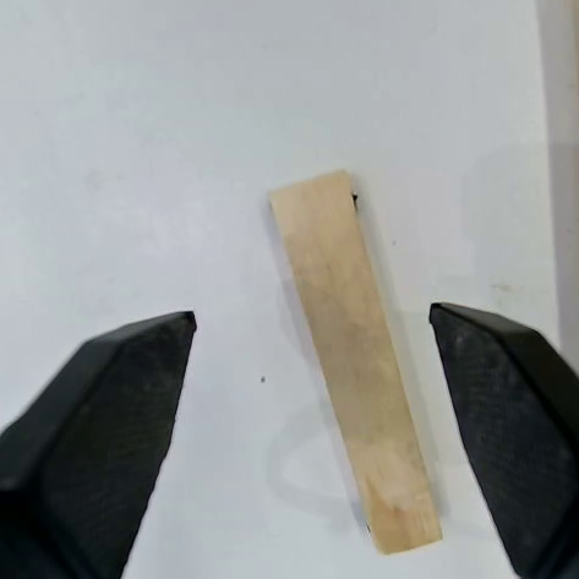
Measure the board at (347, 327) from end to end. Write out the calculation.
Actual size ≈ 14.7 cm
Endpoints: (307, 181), (408, 548)
Size in pixels = √((408 − 307)² + (548 − 181)²) = 381 px
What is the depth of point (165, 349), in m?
0.08
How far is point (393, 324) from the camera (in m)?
0.14
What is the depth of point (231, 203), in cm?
13.4
